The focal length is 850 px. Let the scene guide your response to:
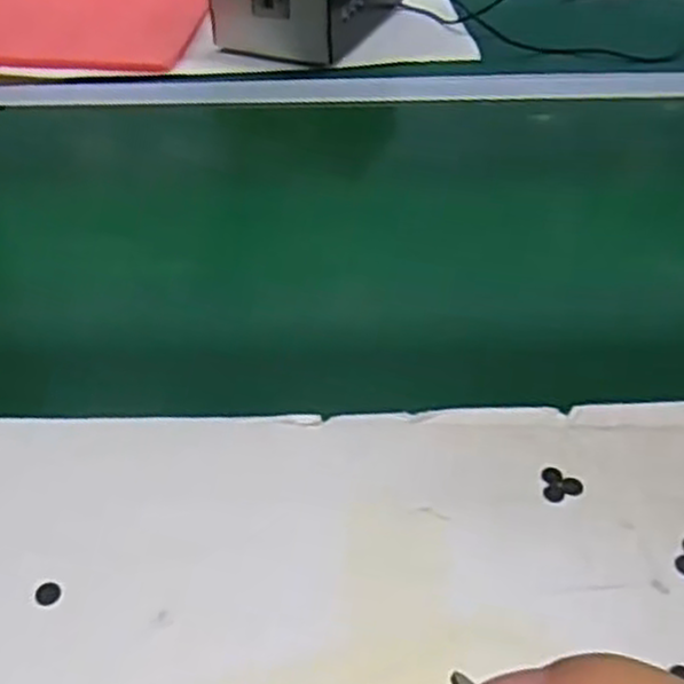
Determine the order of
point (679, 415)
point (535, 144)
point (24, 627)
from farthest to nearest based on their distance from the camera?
point (535, 144) > point (679, 415) > point (24, 627)

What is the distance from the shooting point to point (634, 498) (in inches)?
15.75

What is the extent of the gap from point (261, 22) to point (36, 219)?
0.639 metres

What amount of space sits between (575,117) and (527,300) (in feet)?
0.968

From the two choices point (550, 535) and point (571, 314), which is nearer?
point (550, 535)

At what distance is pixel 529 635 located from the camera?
0.354 meters

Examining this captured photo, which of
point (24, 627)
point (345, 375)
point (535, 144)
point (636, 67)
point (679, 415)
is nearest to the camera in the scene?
point (24, 627)

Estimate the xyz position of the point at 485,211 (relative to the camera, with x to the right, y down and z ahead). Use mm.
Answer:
(223, -205, 1333)

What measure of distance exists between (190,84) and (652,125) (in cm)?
77.8

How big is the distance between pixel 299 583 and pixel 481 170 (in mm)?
1025

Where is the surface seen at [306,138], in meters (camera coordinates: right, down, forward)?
(-0.055, -0.318, 1.309)

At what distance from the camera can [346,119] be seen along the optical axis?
1.295m

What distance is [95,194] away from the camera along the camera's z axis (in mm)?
1280

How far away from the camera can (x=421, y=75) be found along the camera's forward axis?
0.780 meters

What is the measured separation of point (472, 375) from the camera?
56.16 inches

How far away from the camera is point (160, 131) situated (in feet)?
4.165

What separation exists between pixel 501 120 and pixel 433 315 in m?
0.328

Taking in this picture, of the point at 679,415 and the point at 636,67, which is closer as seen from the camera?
the point at 679,415

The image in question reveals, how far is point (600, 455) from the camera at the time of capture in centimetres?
41.6

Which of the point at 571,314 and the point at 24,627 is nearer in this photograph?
the point at 24,627

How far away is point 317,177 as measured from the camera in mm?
1337

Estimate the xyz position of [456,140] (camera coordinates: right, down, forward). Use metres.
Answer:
(0.174, -0.307, 1.288)

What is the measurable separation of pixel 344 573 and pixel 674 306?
110.2 cm
